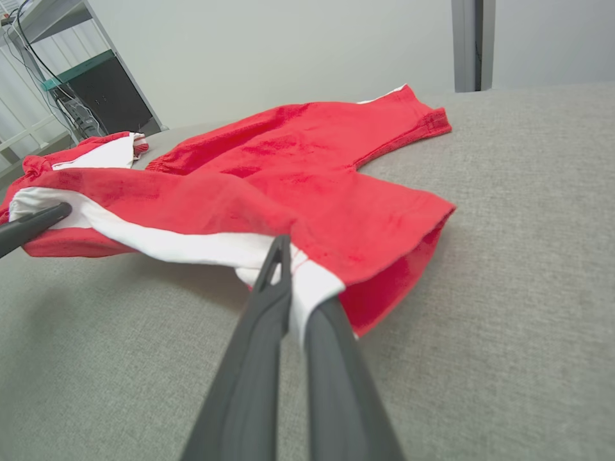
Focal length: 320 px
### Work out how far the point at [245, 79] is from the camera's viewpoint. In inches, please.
31.4 inches.

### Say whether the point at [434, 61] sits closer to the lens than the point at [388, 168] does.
Nope.

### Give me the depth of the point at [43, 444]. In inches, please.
7.1 inches.

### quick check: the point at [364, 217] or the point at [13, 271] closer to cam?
The point at [364, 217].

